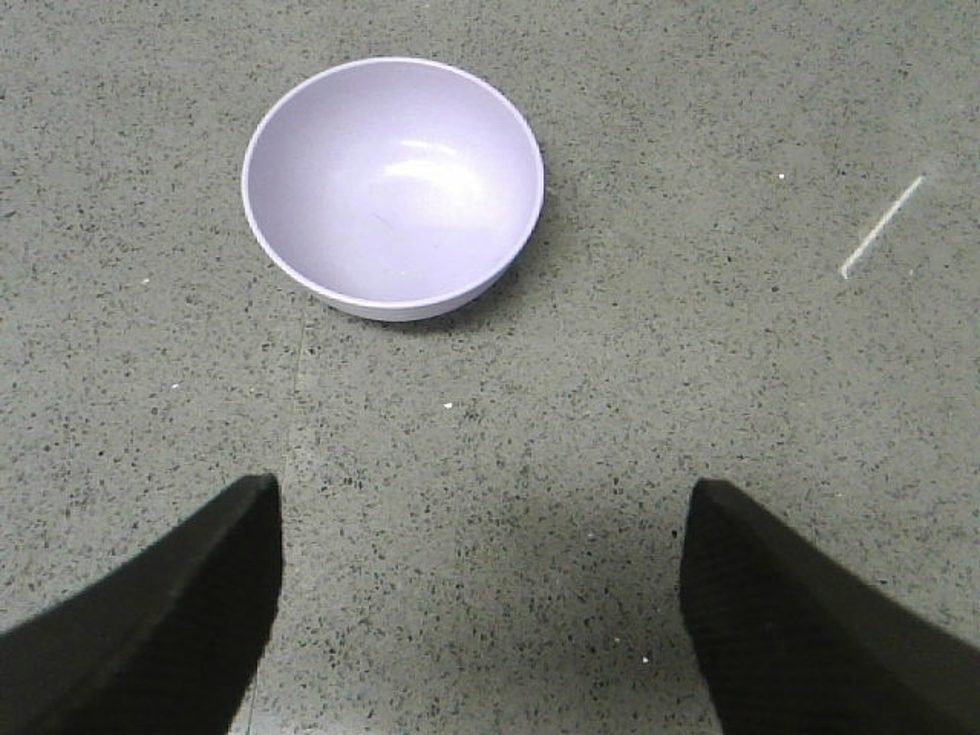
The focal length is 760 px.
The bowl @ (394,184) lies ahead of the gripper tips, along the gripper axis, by 0.293 meters.
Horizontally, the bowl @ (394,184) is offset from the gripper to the left.
